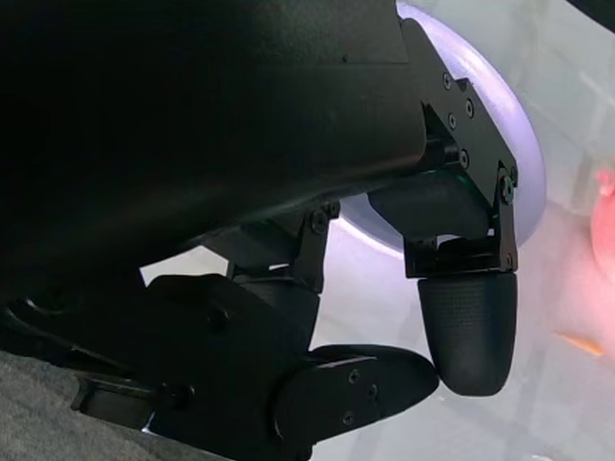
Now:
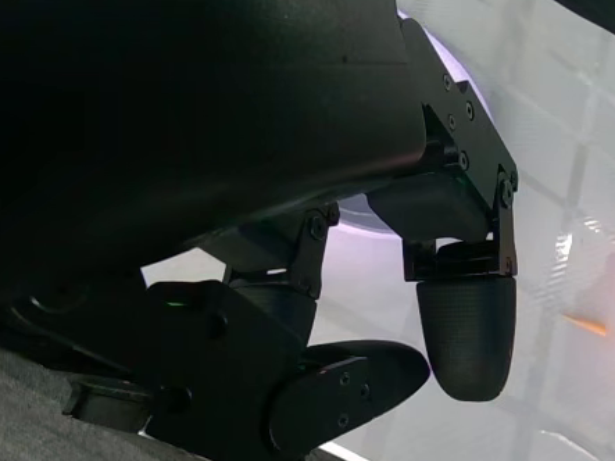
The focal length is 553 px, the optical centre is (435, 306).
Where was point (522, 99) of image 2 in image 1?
[530, 104]
